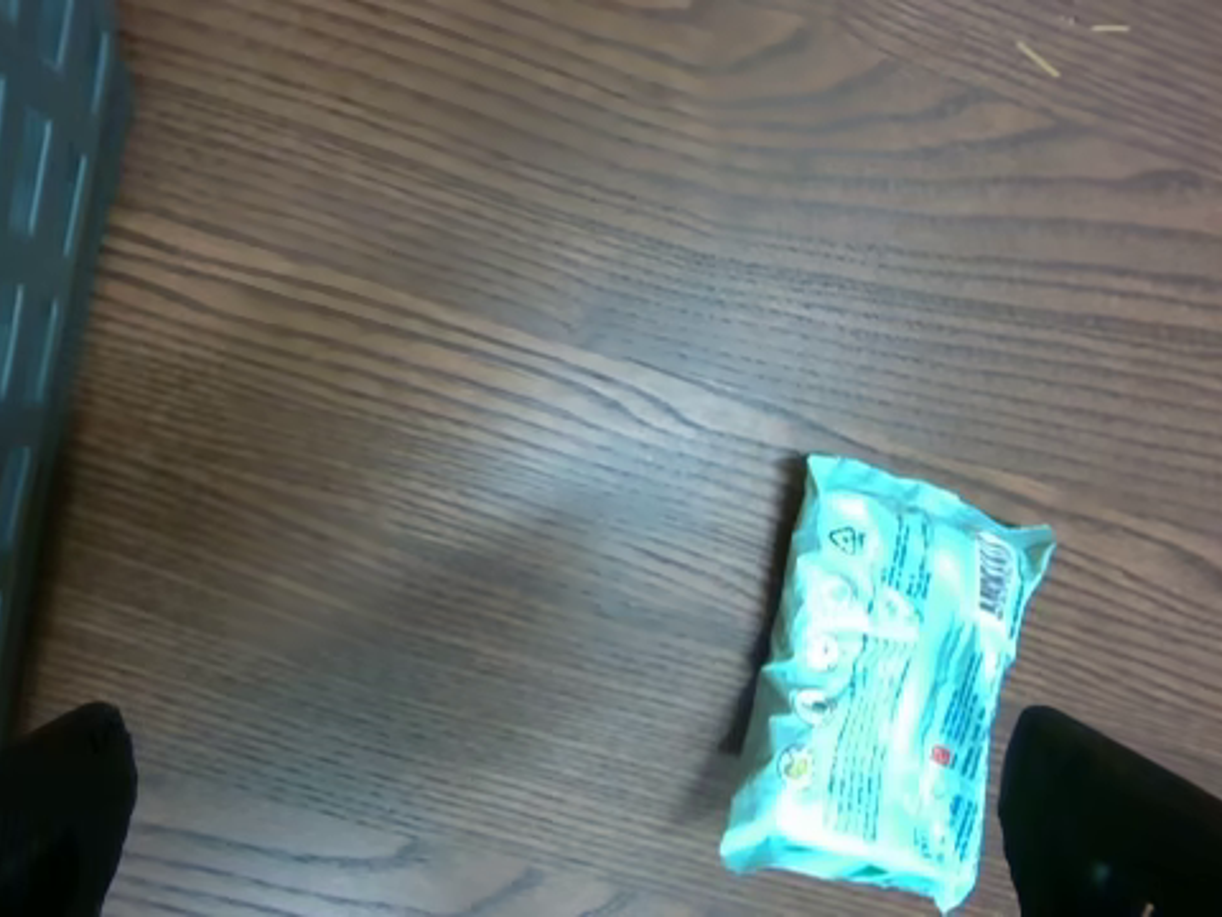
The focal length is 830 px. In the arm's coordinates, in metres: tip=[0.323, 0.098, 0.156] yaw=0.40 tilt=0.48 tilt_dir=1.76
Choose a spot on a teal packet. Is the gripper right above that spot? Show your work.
Teal packet: at (912, 576)
Where the gripper would land: (496, 572)
Error right in the picture ≈ 0.125 m
Error up in the picture ≈ 0.001 m
Picture right, in the arm's axes = (cos(yaw), sin(yaw)) = (cos(0.40), sin(0.40)) = (0.921, 0.389)
Picture up, in the arm's axes = (-sin(yaw), cos(yaw)) = (-0.389, 0.921)
Move = error right × picture right + error up × picture up = 0.125 × (0.921, 0.389) + 0.001 × (-0.389, 0.921) = (0.115, 0.050) m
Goal = tip + move = (0.323, 0.098) + (0.115, 0.050) = (0.438, 0.148) m
Distance to move = √(0.115² + 0.050²) = 0.125 m
Lined up (within 0.02 m)? 0.125 ≥ 0.02, so no
